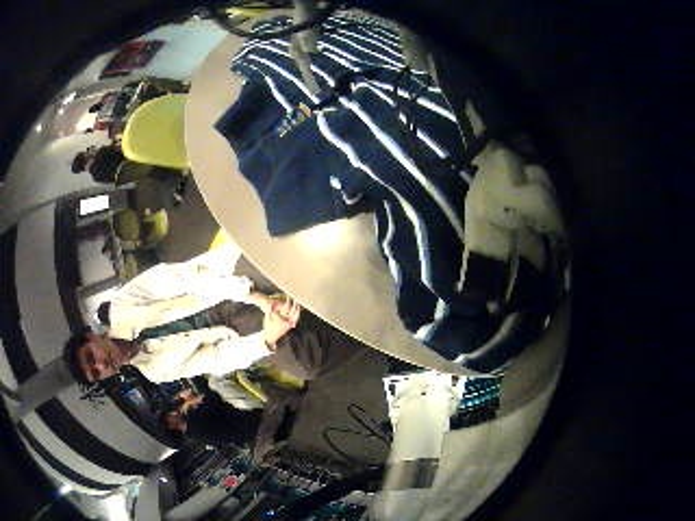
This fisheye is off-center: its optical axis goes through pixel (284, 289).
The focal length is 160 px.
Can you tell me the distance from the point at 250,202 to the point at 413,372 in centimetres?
32.9

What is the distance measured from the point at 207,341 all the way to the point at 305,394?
1285 millimetres

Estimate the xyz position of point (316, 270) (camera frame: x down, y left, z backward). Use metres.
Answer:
(-0.020, -0.035, -0.168)

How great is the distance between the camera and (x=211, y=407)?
3.213 ft

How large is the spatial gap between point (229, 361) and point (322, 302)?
0.557m

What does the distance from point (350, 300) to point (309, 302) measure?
0.154 feet

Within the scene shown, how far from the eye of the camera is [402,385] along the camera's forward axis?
19.1 cm

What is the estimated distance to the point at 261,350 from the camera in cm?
54.2

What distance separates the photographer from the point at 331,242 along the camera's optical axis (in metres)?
0.150

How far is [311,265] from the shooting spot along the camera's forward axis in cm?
16.9

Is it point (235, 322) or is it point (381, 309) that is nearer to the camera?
point (381, 309)

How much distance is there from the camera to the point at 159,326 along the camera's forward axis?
1.809 feet

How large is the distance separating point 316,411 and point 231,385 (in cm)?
93.6

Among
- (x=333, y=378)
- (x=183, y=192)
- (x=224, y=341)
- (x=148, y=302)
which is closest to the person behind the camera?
(x=148, y=302)

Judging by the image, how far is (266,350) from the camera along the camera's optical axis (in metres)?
0.537

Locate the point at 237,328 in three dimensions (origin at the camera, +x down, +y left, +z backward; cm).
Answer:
(16.2, 18.2, -63.6)

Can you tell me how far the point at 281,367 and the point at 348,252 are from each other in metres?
0.546

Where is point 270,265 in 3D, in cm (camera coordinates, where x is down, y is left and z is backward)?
(-2.9, 1.5, -20.0)

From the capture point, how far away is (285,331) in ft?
1.745

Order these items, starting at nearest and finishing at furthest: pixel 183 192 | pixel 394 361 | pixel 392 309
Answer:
pixel 392 309
pixel 394 361
pixel 183 192

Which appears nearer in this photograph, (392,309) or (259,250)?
(392,309)

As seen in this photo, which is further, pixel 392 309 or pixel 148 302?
pixel 148 302

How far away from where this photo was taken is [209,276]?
555mm
